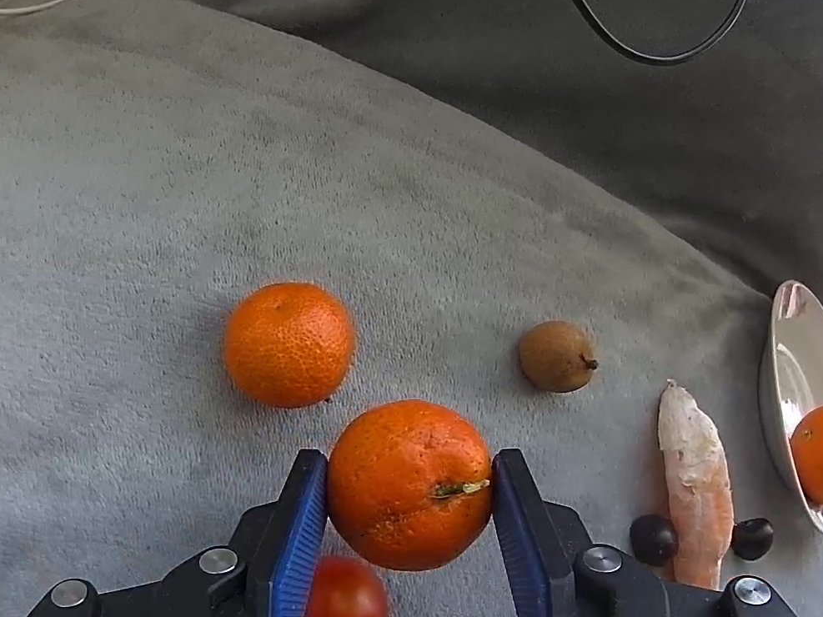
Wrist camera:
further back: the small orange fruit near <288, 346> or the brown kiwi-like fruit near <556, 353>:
brown kiwi-like fruit
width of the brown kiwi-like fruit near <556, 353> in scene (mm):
28
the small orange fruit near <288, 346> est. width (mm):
36
